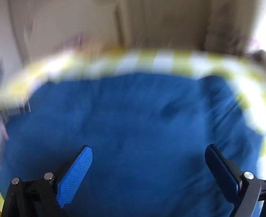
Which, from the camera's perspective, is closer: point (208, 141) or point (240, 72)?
point (208, 141)

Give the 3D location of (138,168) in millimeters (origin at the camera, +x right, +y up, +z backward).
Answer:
(5, -75, -162)

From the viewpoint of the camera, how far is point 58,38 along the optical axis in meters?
1.251

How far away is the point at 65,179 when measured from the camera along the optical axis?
6.9 cm

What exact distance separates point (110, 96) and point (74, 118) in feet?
0.268

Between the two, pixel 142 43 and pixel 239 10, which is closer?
pixel 239 10

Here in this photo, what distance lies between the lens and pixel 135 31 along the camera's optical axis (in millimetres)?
1094

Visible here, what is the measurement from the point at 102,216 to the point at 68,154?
0.107 m

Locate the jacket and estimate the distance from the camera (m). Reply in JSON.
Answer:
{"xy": [127, 121], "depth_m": 0.220}

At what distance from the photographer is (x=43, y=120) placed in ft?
0.851

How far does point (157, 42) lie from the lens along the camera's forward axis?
103.7cm

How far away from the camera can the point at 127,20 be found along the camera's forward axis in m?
1.020

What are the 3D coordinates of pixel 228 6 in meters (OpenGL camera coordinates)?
(0.545, 0.611, -0.508)

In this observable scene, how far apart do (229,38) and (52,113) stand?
3.084ft

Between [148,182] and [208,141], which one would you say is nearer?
[148,182]

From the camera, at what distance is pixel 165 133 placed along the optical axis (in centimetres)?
19.4

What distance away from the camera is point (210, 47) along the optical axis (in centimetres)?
73.8

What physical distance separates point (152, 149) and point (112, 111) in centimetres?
10.0
